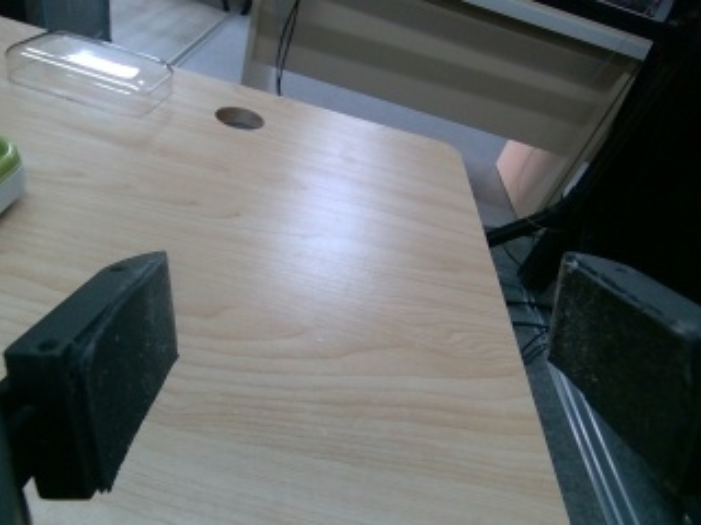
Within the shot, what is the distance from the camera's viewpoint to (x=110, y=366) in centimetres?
7.1

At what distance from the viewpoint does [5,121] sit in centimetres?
36.6

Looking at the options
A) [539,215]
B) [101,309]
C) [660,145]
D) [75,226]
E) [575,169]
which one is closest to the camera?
[101,309]

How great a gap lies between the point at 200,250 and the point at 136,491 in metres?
0.157

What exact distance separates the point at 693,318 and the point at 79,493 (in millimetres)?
94

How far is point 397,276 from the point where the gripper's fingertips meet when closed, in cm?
23.2

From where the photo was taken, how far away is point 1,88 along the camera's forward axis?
40.1cm

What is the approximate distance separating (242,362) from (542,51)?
4.191ft

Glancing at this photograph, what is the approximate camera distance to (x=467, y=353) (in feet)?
0.992

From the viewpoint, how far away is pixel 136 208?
32.7 centimetres

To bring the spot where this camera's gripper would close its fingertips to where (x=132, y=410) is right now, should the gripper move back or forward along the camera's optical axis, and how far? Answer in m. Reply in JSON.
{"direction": "back", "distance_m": 0.034}

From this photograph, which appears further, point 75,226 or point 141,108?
point 141,108

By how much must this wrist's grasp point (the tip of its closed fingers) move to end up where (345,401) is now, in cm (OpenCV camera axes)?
(-0.8, 6.7, 14.0)

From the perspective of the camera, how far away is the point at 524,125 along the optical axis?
1.369 m

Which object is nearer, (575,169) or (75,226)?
(75,226)

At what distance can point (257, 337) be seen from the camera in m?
0.269

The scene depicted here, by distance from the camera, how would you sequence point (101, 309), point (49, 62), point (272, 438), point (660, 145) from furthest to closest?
point (660, 145) → point (49, 62) → point (272, 438) → point (101, 309)

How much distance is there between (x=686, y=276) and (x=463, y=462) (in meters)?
1.041

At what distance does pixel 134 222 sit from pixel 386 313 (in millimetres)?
180

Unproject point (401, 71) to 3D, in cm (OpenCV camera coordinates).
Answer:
(14.1, -52.5, 130.5)

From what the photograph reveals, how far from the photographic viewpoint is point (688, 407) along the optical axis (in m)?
0.069

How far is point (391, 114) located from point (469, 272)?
3.839ft

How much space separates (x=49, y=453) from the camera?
2.57 inches

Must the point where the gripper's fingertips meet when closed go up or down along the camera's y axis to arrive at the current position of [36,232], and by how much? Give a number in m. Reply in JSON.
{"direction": "up", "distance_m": 0.025}

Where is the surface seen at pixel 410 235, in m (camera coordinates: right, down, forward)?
(0.049, -0.022, 0.388)

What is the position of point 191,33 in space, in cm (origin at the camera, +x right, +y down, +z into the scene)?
(-79.9, -115.4, 236.4)

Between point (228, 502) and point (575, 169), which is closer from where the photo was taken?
point (228, 502)
